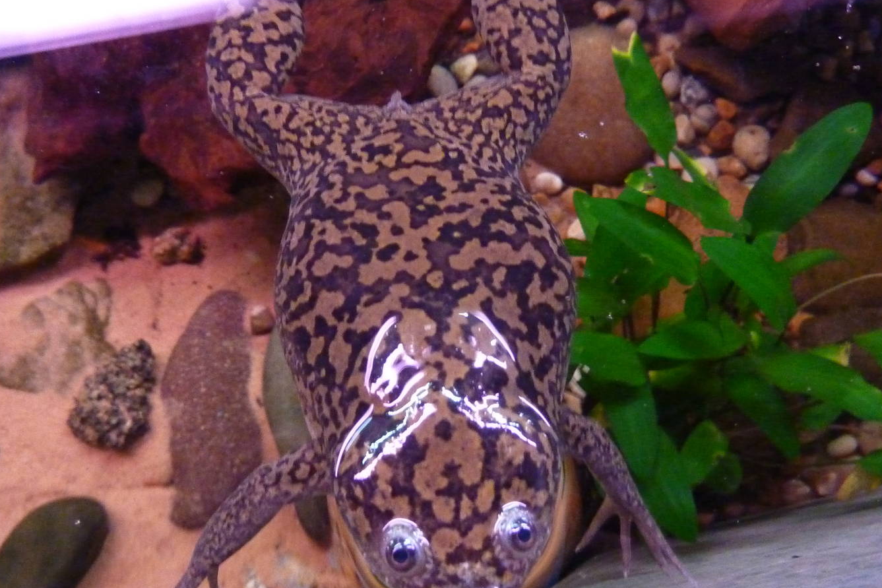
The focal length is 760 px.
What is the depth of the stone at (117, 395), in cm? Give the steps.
Edges: (122, 347), (122, 450)
Actual span ≈ 4.6 cm
Apparent span = 450 - 347 = 103 px
Depth = focal length · actual span / apparent span = 760 · 4.6 / 103 = 33.9 cm
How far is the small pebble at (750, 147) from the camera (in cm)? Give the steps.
Edges: (752, 124), (752, 170)
Actual span ≈ 2.4 cm
Apparent span = 170 - 124 = 46 px
Depth = focal length · actual span / apparent span = 760 · 2.4 / 46 = 39.7 cm
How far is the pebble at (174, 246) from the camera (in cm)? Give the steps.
Edges: (151, 246), (204, 246)
Actual span ≈ 2.4 cm
Apparent span = 204 - 151 = 53 px
Depth = focal length · actual span / apparent span = 760 · 2.4 / 53 = 34.4 cm
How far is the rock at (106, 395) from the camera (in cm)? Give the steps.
Edges: (122, 347), (122, 450)
Actual span ≈ 4.6 cm
Apparent span = 450 - 347 = 103 px
Depth = focal length · actual span / apparent span = 760 · 4.6 / 103 = 33.9 cm
